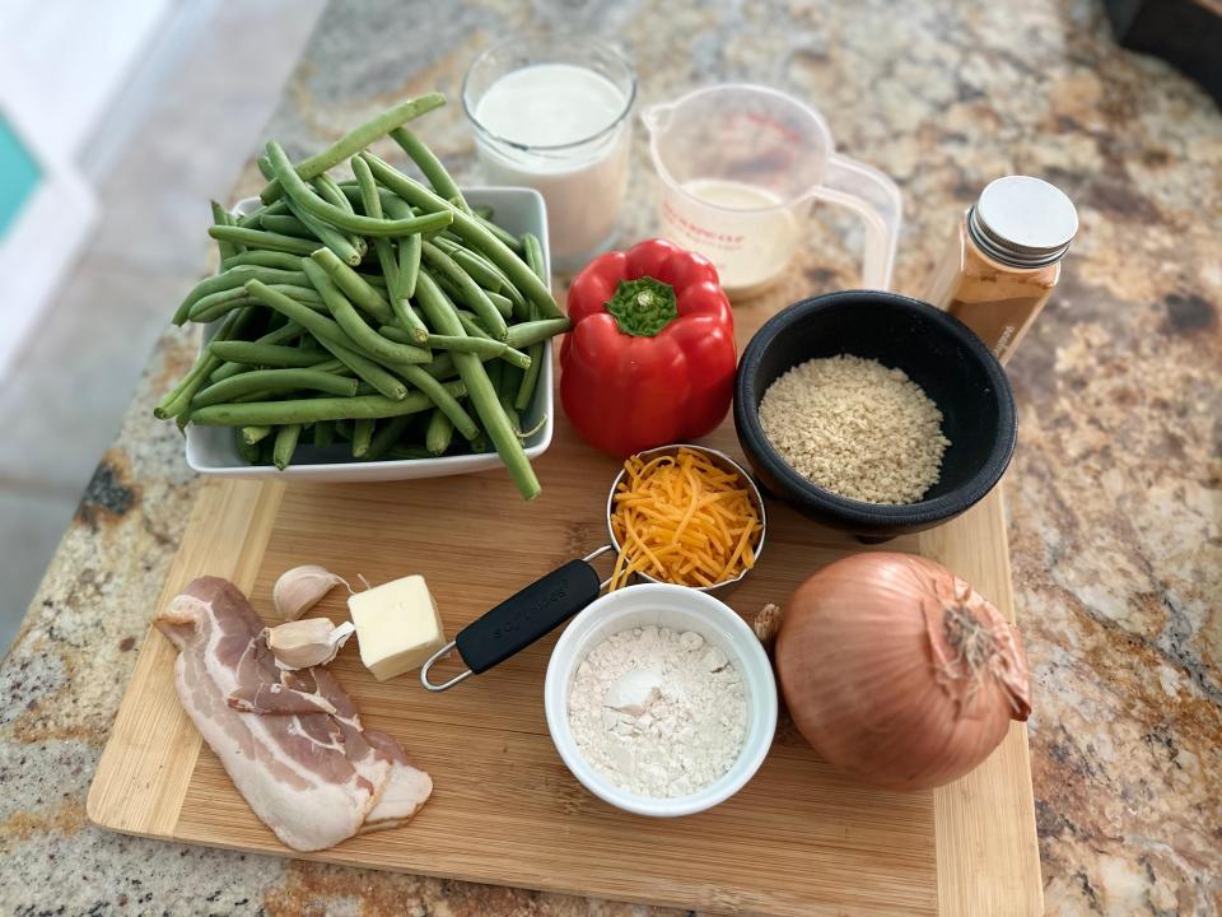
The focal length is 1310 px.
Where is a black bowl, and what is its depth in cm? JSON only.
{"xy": [908, 352], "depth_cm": 65.5}
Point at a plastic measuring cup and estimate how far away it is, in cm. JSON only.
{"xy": [761, 182], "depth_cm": 76.5}
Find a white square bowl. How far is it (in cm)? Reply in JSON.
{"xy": [337, 457], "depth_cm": 61.9}
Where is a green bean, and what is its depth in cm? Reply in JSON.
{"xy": [318, 410], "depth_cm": 60.0}
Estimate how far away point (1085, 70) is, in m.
0.85
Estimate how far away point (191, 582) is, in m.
0.63
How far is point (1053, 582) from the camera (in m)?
0.66
